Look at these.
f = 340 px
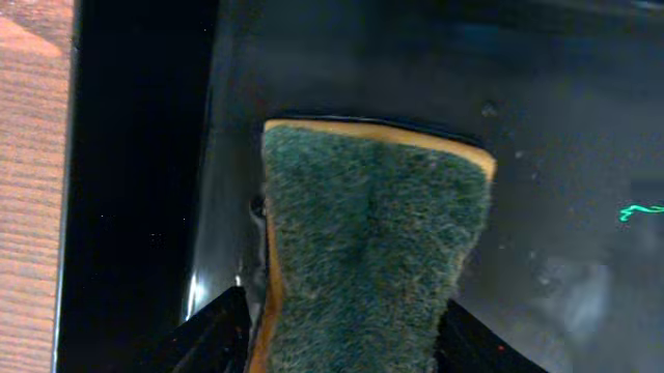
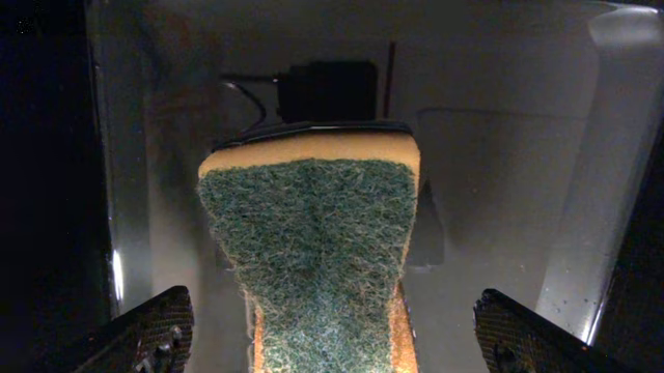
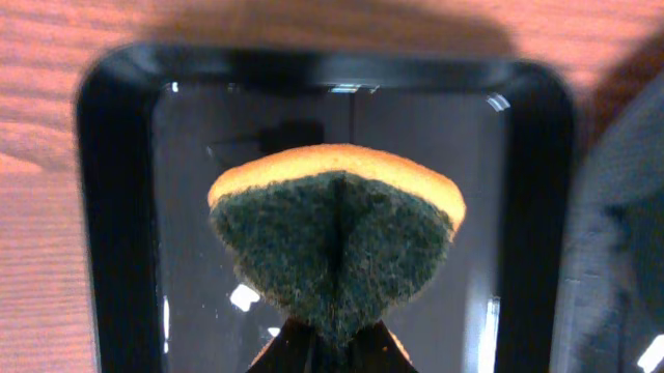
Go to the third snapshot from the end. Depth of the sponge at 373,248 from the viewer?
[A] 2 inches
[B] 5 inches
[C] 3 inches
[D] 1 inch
[C]
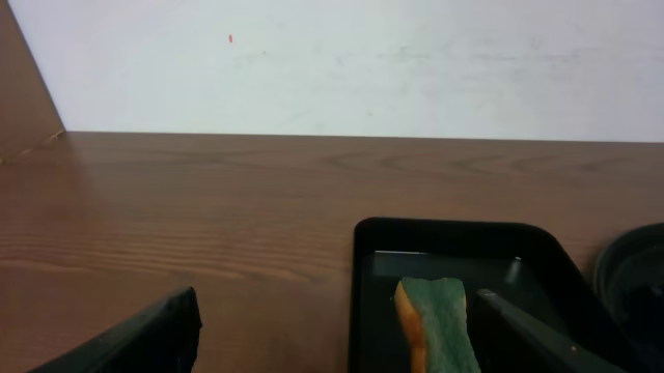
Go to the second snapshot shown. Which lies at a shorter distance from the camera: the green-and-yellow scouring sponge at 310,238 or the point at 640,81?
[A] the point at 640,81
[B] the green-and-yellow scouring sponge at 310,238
[B]
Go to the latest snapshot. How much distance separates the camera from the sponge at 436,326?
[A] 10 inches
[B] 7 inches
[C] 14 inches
[A]
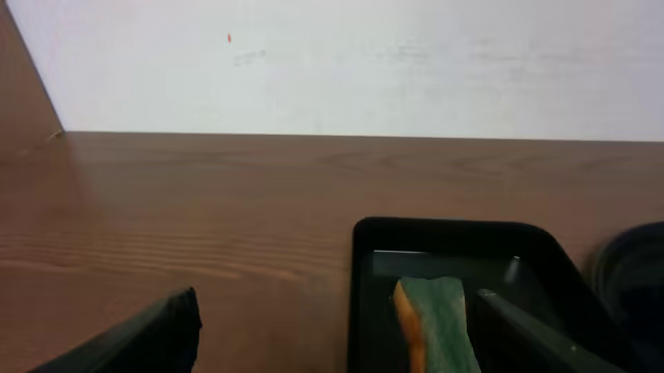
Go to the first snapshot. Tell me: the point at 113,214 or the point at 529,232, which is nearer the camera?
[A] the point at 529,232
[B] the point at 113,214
[B]
